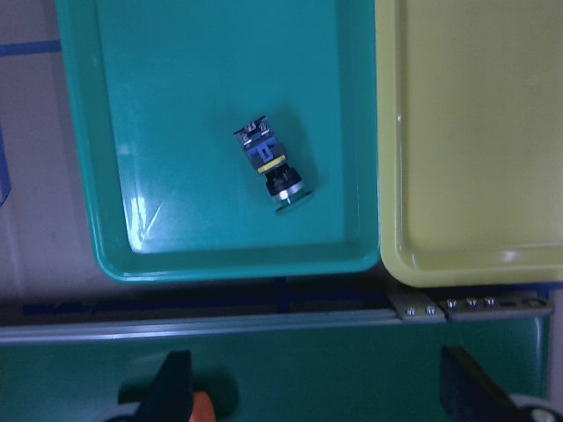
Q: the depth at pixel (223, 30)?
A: roughly 0.337 m
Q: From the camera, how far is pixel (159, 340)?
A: roughly 0.318 m
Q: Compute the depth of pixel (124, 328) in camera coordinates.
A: roughly 0.329 m
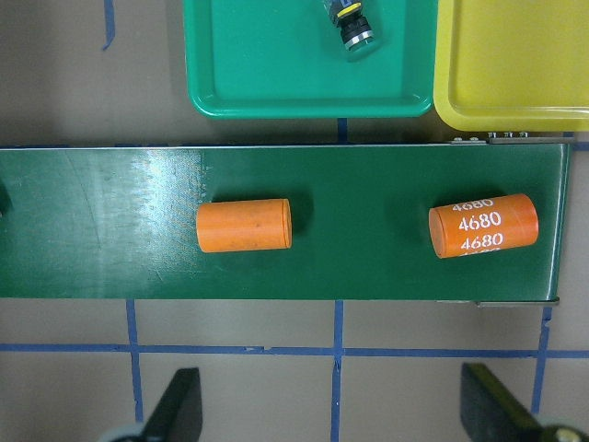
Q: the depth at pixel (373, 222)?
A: roughly 0.408 m
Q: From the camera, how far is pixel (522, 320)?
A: roughly 0.492 m
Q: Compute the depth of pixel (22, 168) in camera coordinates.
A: roughly 0.411 m
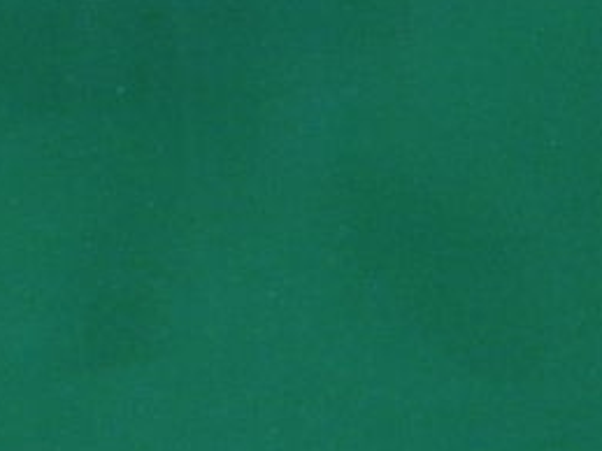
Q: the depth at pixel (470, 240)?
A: roughly 0.161 m
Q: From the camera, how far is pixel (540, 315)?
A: roughly 0.164 m
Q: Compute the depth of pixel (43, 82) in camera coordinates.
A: roughly 0.156 m
